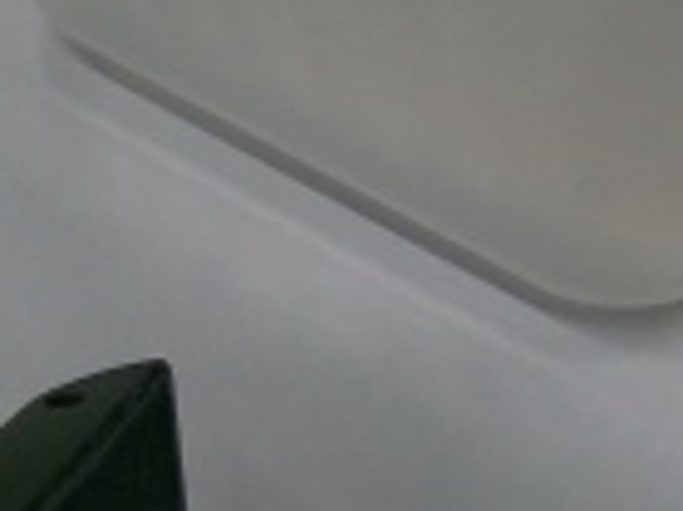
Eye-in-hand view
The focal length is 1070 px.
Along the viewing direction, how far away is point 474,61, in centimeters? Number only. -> 12.7
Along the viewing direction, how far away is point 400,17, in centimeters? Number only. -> 13.0
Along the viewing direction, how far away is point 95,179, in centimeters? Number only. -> 17.5
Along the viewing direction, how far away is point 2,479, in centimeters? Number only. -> 7.7
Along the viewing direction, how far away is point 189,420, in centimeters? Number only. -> 14.5
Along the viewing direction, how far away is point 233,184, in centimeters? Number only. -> 17.4
